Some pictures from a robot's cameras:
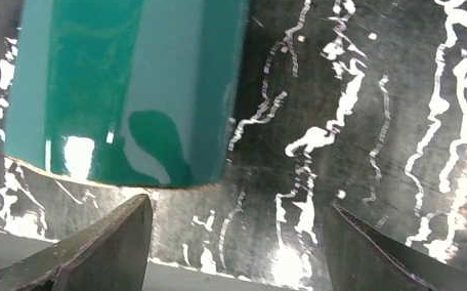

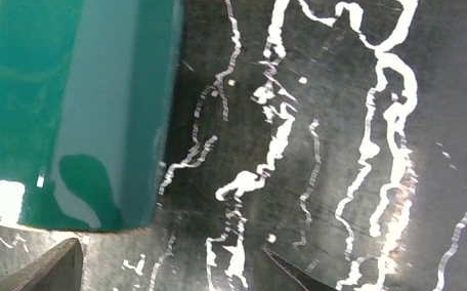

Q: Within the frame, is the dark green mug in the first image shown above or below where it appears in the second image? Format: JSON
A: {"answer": "above"}
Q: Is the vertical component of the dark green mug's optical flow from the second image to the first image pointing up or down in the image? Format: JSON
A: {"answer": "up"}
